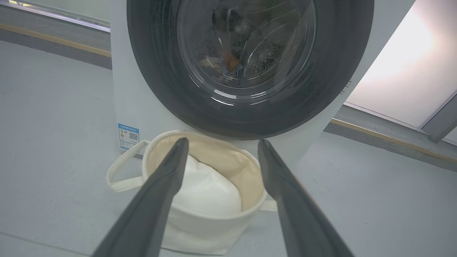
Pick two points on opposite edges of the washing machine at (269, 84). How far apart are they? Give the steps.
Physical size ~ 62.3 cm
Edges: (113, 84), (356, 84)
Size in the image = 356 - 113 = 243 px
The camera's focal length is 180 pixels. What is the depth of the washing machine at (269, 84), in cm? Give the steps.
Distance from the camera = focal length * physical size / size in the image = 180 * 62.3 / 243 = 46.1 cm
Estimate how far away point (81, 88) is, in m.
0.917
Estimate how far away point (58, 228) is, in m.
0.425
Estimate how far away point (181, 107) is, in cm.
45.4
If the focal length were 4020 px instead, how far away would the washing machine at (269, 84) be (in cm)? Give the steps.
Distance from the camera = focal length * physical size / size in the image = 4020 * 62.3 / 243 = 1030.6 cm
